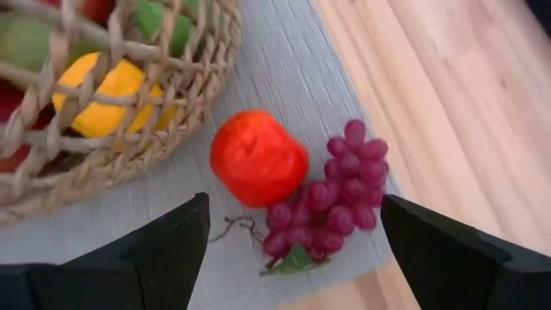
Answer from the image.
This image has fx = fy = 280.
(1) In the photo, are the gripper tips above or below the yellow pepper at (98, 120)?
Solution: Below.
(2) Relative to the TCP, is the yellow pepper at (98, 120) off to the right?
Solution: No.
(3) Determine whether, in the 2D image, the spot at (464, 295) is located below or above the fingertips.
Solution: Below.
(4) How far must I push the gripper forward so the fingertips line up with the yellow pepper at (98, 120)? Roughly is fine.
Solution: Approximately 6 centimeters.
